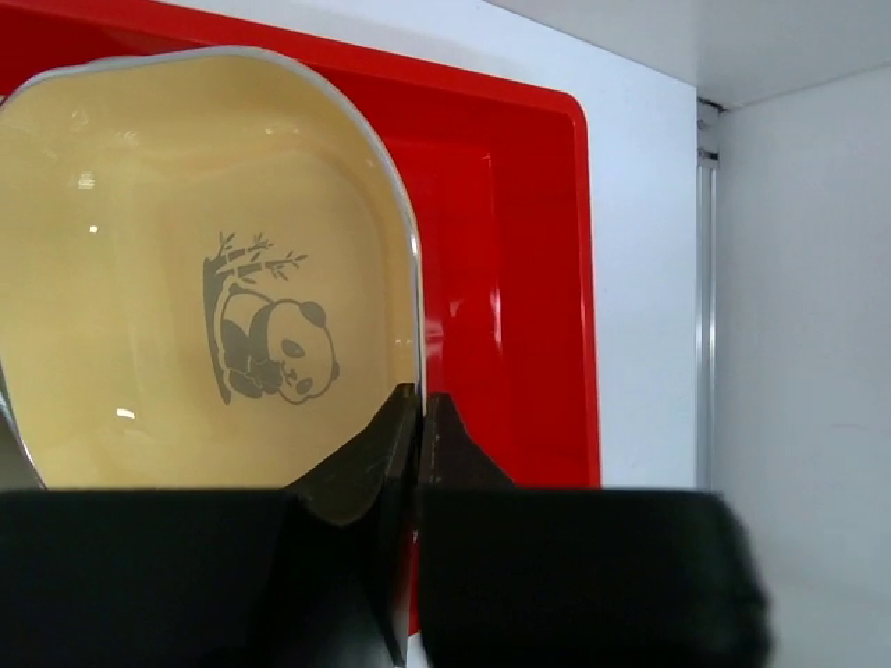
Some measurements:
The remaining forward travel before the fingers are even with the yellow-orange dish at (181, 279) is 0.042 m.
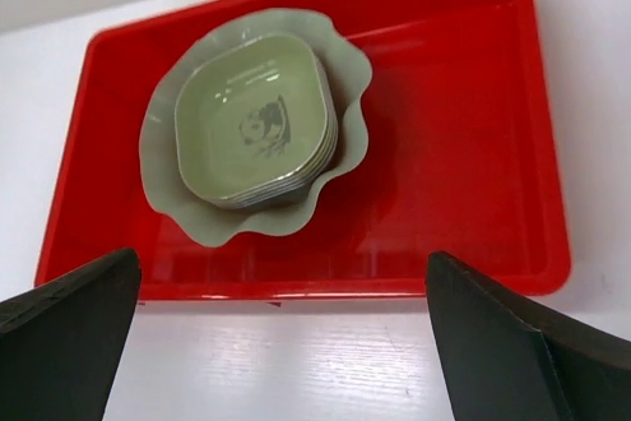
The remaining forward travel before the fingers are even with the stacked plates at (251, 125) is 0.274 m.
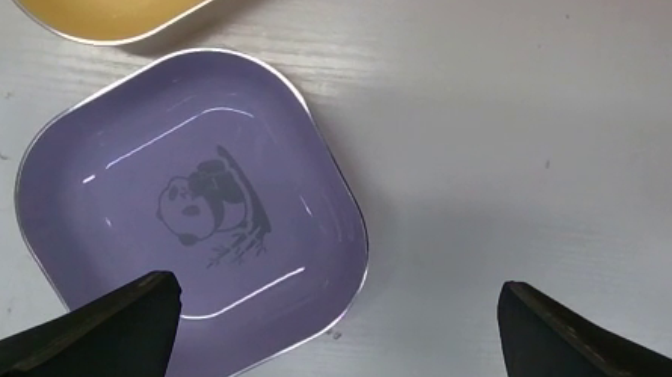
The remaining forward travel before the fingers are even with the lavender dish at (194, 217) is 0.111 m.
